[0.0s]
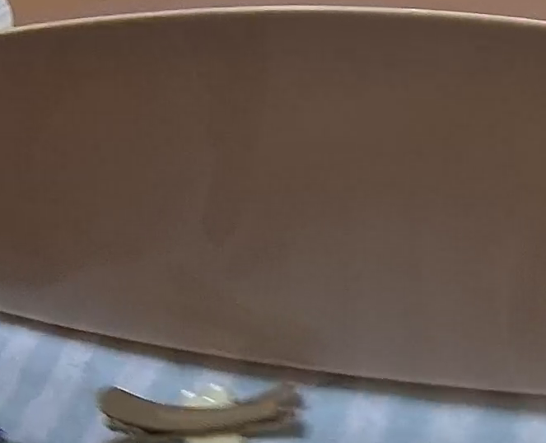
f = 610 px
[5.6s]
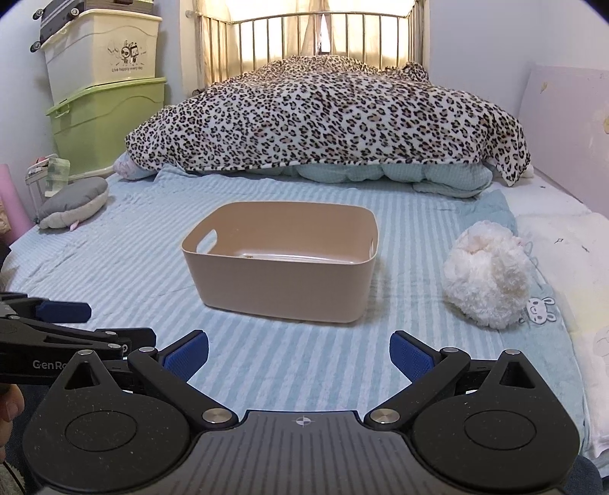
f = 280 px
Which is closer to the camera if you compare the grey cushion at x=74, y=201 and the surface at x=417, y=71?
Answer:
The grey cushion at x=74, y=201.
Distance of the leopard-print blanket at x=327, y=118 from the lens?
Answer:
80.4 centimeters.
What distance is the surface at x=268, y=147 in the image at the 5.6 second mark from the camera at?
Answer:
90.2 centimeters.
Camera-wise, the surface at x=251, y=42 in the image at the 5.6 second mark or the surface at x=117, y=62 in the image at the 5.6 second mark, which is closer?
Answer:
The surface at x=117, y=62 in the image at the 5.6 second mark.
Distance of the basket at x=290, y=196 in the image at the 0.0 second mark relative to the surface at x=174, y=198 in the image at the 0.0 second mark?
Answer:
2.6 centimeters.
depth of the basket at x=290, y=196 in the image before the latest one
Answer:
12.5 centimeters.
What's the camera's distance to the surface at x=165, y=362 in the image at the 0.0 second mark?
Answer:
19.0 centimeters.
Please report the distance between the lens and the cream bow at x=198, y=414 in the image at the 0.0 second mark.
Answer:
16.9 centimeters.
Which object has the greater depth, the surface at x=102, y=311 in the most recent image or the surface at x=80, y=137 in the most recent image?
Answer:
The surface at x=80, y=137 in the most recent image.
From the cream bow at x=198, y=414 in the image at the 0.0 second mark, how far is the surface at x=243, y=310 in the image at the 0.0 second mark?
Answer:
3.6 centimeters.
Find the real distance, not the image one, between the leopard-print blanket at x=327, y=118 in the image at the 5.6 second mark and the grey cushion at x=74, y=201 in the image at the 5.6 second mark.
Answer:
86.9 centimeters.
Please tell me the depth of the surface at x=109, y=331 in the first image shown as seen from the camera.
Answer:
18.7 centimeters.
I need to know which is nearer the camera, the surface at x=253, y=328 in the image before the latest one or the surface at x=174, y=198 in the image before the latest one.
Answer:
The surface at x=174, y=198 in the image before the latest one.
